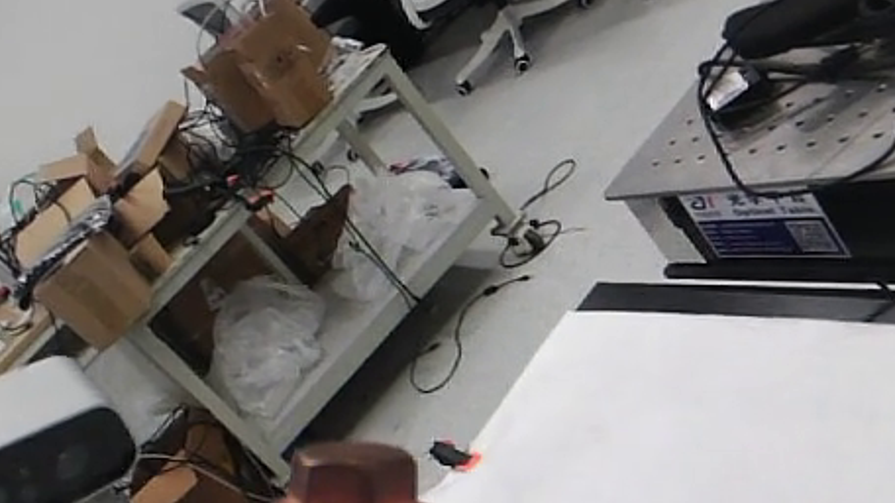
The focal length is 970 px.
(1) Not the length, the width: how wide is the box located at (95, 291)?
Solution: 8.1 in.
